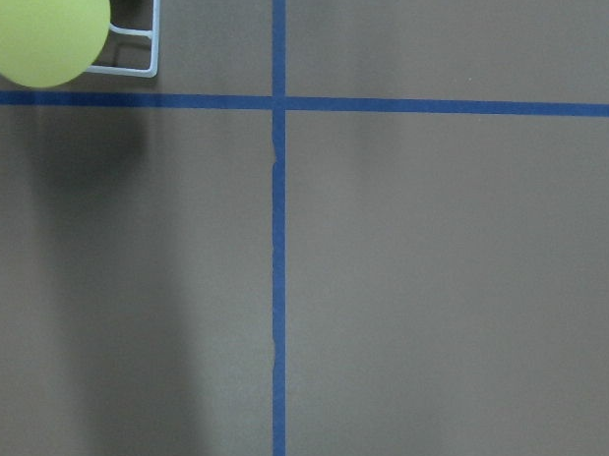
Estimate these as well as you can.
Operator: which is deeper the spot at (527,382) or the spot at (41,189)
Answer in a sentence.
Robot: Given the spot at (527,382) and the spot at (41,189), the farther one from the lens is the spot at (527,382).
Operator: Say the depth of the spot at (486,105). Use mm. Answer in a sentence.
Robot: The camera sees the spot at (486,105) at a depth of 355 millimeters.
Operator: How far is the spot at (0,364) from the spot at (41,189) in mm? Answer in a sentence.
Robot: Measured in 3D, the distance from the spot at (0,364) to the spot at (41,189) is 134 millimeters.
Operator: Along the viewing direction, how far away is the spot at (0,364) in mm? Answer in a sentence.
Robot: Along the camera's viewing axis, the spot at (0,364) is 337 millimeters out.
